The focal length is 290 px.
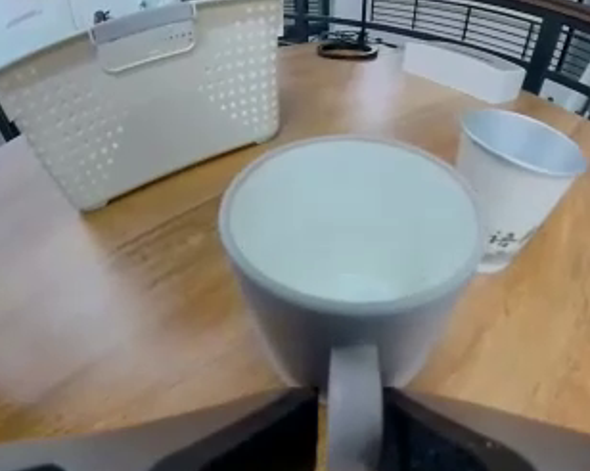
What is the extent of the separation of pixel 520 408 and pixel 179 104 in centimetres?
31.7

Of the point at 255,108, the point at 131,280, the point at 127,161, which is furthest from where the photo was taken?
the point at 255,108

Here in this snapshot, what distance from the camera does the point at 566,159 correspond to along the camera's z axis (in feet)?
0.391

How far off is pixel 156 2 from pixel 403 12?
4.877 meters

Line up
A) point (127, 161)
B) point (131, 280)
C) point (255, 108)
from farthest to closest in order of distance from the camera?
1. point (255, 108)
2. point (127, 161)
3. point (131, 280)

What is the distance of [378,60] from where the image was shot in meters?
0.573

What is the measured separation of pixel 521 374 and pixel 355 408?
113 mm

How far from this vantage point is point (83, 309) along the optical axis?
179mm

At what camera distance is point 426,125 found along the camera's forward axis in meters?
0.323

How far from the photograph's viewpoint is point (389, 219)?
119mm

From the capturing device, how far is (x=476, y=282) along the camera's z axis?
6.34 inches

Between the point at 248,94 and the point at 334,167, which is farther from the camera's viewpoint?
the point at 248,94

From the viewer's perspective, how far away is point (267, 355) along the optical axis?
14.7cm

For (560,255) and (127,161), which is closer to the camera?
(560,255)

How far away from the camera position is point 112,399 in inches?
5.37

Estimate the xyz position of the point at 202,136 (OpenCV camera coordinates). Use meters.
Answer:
(-0.088, -0.092, 0.263)

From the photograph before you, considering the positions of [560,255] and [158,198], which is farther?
[158,198]

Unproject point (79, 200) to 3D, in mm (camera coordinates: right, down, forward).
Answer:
(-196, -32, 238)

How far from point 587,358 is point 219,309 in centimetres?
22.8

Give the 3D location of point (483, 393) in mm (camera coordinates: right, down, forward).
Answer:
(93, 81, 115)

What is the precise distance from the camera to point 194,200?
247 millimetres

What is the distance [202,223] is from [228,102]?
11.6cm

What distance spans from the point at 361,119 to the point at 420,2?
264.85 inches
